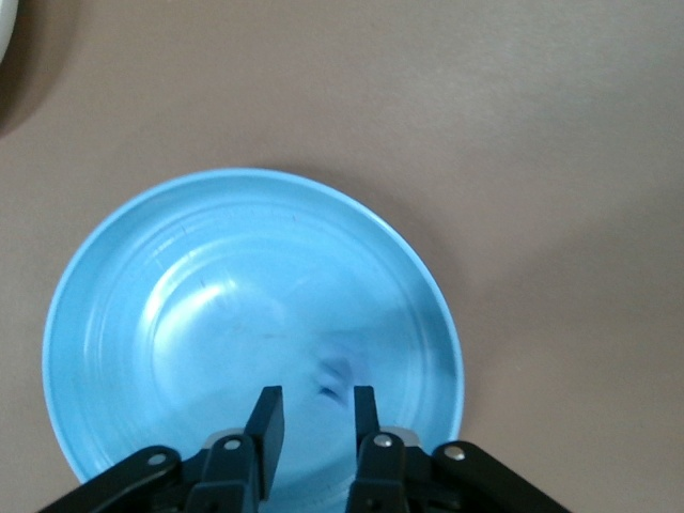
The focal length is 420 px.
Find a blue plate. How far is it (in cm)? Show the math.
Pixel: (231, 282)
Edge pixels: (52, 304), (462, 373)
Apparent span = √((462 - 52)² + (373 - 304)²) = 416 px
Physical span ≈ 19.2 cm
Distance from the camera = focal length × physical span / apparent span = 420 × 19.2 / 416 = 19.4 cm
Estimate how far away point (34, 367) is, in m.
0.229
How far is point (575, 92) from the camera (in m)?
0.193
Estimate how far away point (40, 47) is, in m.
0.207
